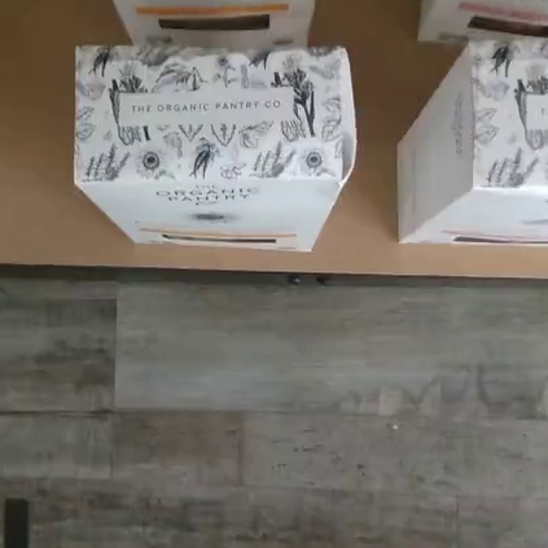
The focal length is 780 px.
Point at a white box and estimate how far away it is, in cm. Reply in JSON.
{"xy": [207, 147], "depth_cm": 33.9}
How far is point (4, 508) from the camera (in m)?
0.59
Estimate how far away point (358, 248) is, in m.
0.51
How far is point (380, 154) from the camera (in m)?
0.52
